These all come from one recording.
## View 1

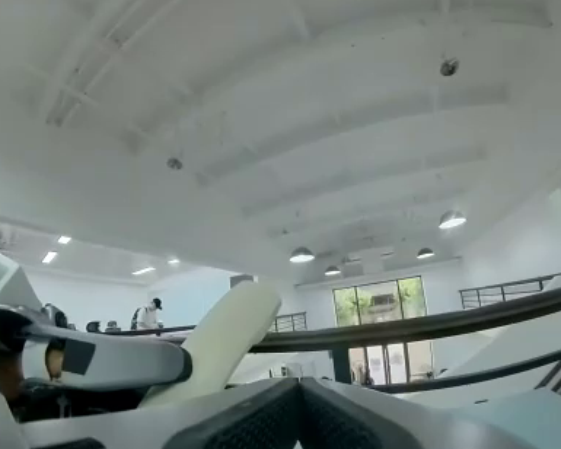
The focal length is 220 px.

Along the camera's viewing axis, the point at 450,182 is 15ft out.
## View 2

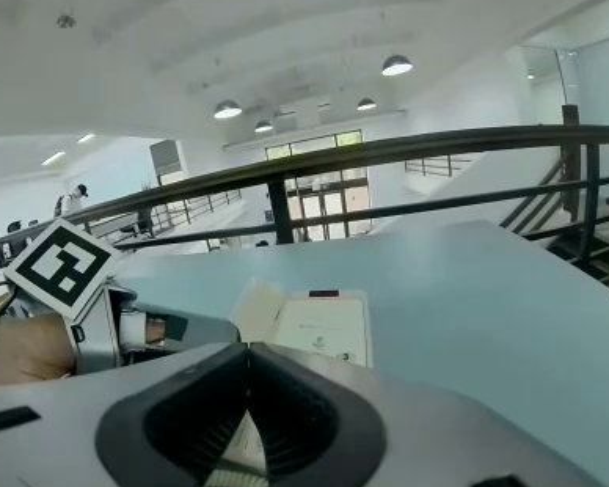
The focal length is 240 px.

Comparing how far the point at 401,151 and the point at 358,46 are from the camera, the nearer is the point at 401,151.
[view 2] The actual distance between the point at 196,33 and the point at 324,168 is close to 15ft.
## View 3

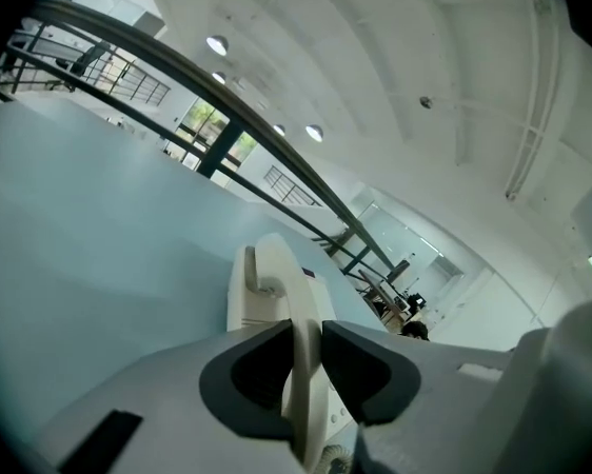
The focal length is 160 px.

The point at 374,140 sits 13ft from the camera.
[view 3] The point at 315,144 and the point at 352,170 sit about 8ft from each other.
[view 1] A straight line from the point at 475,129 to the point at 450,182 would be 5ft long.
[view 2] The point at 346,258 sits 2ft from the camera.
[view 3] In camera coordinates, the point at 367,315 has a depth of 2ft.
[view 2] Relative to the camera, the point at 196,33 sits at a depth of 10ft.
